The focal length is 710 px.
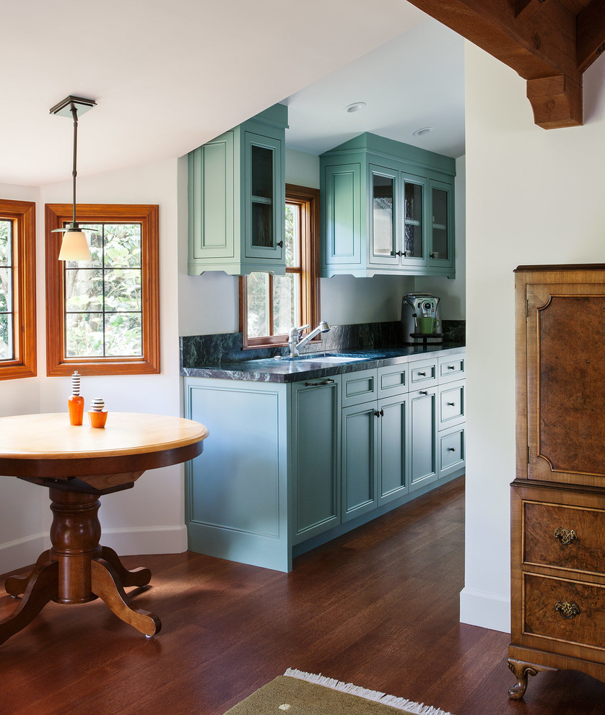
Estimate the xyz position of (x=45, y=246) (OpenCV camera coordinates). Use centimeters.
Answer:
(-134, -58, 370)

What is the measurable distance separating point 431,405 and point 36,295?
8.97ft

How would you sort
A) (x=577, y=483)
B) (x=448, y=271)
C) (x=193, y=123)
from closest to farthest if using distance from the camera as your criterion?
(x=577, y=483)
(x=193, y=123)
(x=448, y=271)

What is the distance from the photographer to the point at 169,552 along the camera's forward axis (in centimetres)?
390

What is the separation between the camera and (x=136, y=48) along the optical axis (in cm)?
265

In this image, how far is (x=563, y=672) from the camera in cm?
265

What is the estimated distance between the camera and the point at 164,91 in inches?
120

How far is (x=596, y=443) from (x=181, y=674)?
1.68m

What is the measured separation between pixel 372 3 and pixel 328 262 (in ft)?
7.89

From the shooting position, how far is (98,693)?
8.14 feet

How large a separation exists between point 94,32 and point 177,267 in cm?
149

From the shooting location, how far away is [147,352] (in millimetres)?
3871

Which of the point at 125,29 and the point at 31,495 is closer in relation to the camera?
the point at 125,29

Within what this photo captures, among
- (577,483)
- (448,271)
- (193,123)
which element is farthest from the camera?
(448,271)

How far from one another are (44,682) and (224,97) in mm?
2524

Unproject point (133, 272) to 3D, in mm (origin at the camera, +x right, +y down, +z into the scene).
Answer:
(-919, -460, 3871)

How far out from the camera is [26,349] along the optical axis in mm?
3689

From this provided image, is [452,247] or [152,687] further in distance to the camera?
[452,247]

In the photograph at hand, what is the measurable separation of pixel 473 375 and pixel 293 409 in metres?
1.00

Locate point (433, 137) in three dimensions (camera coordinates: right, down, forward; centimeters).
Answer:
(98, -164, 532)

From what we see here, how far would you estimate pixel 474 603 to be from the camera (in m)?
3.03

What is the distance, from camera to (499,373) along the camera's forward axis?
2.96 m

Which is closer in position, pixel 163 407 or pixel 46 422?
pixel 46 422
